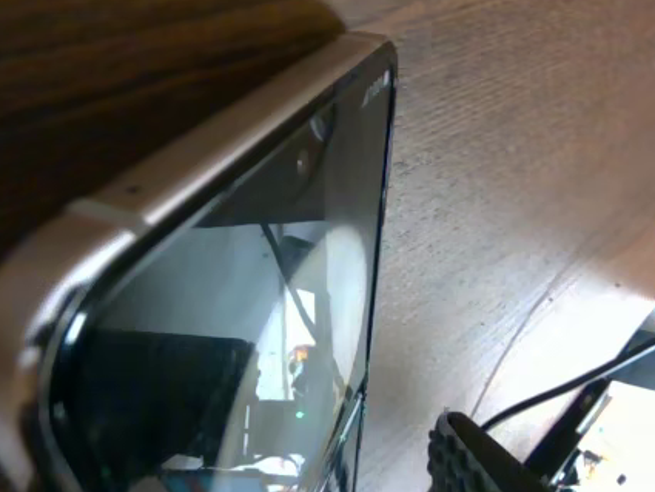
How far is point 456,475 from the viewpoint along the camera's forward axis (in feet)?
0.27

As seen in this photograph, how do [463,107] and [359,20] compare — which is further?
[463,107]

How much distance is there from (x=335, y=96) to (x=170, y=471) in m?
0.06

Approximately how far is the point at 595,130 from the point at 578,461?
482 millimetres

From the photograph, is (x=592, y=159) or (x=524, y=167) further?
(x=592, y=159)

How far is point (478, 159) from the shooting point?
127mm

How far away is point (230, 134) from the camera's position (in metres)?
0.07

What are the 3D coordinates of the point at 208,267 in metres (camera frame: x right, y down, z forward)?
(-0.016, 0.003, 0.067)

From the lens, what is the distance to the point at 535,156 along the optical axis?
6.01 inches

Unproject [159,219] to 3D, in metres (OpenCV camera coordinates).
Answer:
(-0.020, -0.003, 0.060)

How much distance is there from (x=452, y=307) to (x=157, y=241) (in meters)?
0.12

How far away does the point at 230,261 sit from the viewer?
0.231 feet

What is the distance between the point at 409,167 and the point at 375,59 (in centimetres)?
3.3

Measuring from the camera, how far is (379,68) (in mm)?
80

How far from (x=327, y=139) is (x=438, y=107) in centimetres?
4.0

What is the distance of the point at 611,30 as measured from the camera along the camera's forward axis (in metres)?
0.15

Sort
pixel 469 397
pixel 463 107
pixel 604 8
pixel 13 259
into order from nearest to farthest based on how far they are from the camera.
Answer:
pixel 13 259
pixel 463 107
pixel 604 8
pixel 469 397

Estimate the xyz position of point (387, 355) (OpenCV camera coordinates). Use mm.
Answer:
(17, 31, 143)

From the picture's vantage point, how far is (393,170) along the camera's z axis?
0.10 meters

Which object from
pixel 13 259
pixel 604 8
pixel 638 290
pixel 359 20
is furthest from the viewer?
pixel 638 290

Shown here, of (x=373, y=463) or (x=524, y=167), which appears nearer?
(x=524, y=167)

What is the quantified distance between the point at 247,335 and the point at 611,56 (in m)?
0.15

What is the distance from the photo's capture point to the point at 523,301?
216 mm
